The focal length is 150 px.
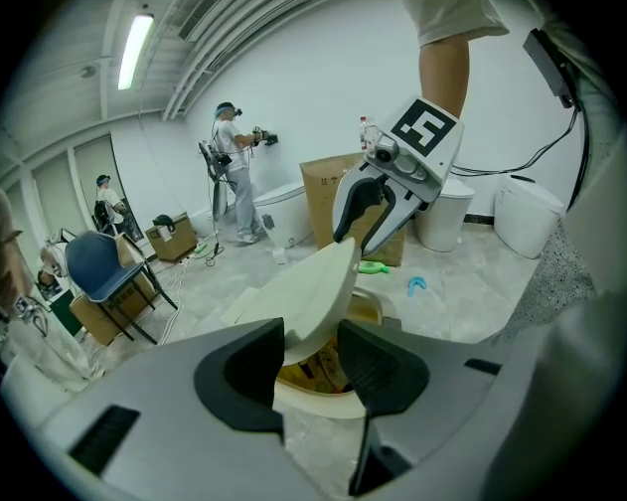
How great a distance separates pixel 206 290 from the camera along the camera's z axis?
39.89 inches

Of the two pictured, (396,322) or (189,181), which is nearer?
(396,322)

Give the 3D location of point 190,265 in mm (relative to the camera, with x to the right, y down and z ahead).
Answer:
(-1415, 185, 1453)

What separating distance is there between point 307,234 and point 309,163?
748 millimetres

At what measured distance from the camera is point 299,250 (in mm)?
1293

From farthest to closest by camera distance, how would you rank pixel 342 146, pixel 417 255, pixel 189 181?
pixel 189 181
pixel 342 146
pixel 417 255

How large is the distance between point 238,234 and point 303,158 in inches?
45.96

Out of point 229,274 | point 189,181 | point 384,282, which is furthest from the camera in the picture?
point 189,181

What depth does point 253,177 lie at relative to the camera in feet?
6.75

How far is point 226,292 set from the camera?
0.96 m

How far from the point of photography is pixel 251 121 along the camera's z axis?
5.127 ft

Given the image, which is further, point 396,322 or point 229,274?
point 229,274

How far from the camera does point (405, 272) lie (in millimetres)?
810

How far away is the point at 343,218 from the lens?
194 millimetres

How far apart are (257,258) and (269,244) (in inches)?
10.66

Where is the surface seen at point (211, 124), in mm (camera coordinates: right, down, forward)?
(-1757, -2153, 1817)

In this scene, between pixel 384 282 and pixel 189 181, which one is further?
pixel 189 181

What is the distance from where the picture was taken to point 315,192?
837mm

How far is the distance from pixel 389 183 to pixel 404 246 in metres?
1.05

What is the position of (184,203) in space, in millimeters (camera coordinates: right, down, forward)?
(-2646, -956, 2453)

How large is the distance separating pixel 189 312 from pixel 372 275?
1229 millimetres

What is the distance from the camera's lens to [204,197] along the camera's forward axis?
279.1 cm

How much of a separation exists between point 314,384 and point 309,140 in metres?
1.99
